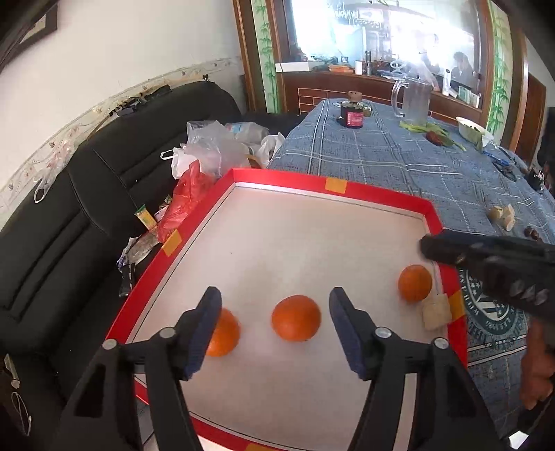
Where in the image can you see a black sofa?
(69, 215)

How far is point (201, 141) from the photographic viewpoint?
0.633 metres

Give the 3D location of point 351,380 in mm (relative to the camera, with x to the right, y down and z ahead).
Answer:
(52, 100, 115)

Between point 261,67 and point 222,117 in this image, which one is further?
point 261,67

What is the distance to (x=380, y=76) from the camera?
0.783 metres

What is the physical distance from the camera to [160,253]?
16.8cm

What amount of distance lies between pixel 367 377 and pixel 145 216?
90.8 cm

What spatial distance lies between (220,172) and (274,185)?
0.482 meters

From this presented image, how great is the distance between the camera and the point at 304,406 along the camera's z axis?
0.106m

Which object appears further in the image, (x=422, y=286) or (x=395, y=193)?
(x=395, y=193)

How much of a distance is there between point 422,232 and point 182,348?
0.828 feet

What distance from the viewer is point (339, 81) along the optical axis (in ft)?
2.908

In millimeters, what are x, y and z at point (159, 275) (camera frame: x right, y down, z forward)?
(-103, 36, 168)

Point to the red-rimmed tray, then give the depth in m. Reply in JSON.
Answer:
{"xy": [382, 195], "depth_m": 0.226}

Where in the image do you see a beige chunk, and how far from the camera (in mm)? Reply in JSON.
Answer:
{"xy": [436, 309], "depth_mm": 125}

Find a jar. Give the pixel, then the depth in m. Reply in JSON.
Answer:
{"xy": [351, 115], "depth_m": 0.418}

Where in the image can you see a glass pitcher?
(415, 101)

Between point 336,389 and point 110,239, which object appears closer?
point 336,389

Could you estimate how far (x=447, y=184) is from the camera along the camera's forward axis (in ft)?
0.882

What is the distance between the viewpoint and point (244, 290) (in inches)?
6.70

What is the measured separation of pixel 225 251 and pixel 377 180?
9.38 inches

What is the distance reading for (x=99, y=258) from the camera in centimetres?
62.1
